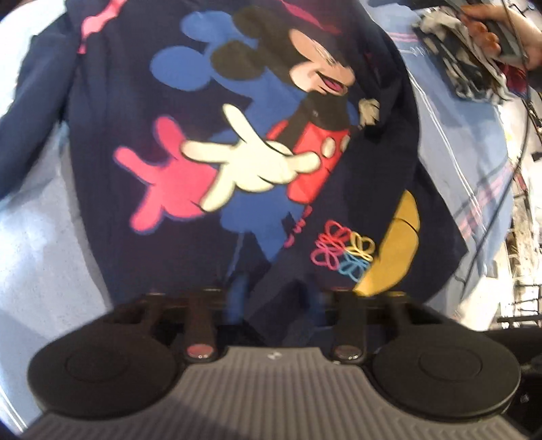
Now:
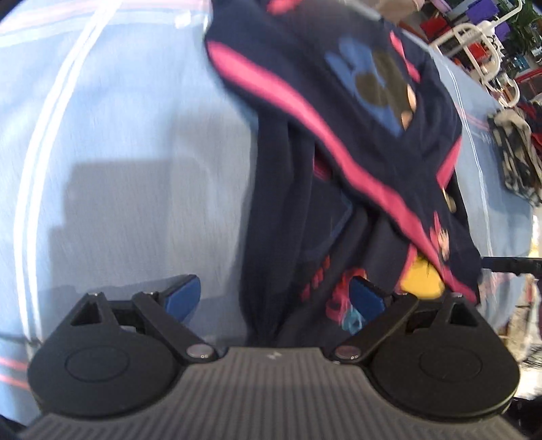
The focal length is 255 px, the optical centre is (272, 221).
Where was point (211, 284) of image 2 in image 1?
hidden
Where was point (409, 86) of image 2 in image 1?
[294, 29]
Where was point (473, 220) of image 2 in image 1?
[426, 153]
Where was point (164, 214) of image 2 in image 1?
hidden
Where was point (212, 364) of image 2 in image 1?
on the gripper
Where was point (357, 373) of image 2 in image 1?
on the gripper
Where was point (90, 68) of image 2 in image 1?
out of view
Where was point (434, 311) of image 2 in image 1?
on the gripper
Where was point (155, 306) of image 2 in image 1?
on the gripper
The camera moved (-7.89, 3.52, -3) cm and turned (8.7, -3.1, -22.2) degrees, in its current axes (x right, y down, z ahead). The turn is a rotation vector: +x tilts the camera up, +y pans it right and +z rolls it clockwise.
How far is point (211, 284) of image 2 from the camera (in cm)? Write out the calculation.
Match in image 1: hidden, so can't triangulate
Estimated depth ≈ 14.1 cm
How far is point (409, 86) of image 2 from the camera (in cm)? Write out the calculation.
Match in image 1: (294, 29)
Lens distortion: too large to triangulate
Estimated depth ≈ 26.9 cm
